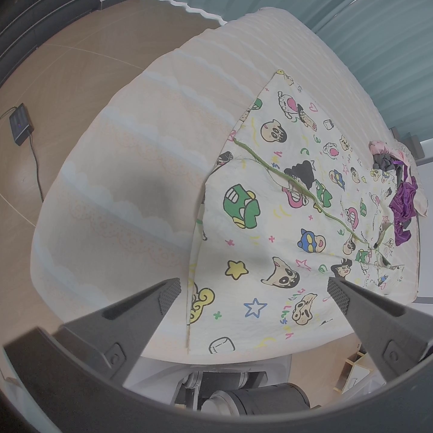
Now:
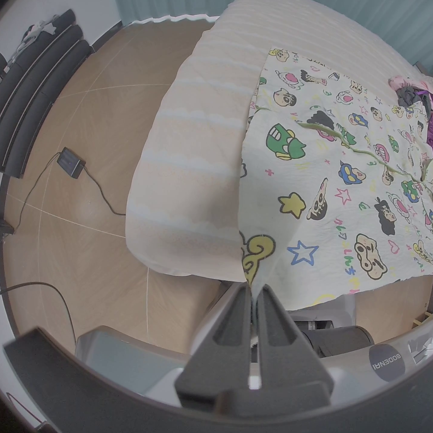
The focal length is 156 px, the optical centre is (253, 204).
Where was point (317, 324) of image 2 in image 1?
[249, 375]
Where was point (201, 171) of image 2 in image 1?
[127, 226]
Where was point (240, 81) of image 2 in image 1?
[222, 102]
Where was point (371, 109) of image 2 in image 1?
[351, 169]
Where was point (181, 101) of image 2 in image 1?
[135, 103]
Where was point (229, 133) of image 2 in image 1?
[183, 173]
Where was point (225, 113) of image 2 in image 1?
[187, 140]
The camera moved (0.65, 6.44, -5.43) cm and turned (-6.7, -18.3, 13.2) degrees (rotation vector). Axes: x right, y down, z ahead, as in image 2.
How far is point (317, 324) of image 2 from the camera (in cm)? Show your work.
Same point in image 1: (249, 375)
Lens distortion: too large to triangulate
Estimated depth ≈ 37.9 cm
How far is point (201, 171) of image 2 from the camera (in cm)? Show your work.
Same point in image 1: (127, 226)
Lens distortion: too large to triangulate
Estimated depth ≈ 19.1 cm
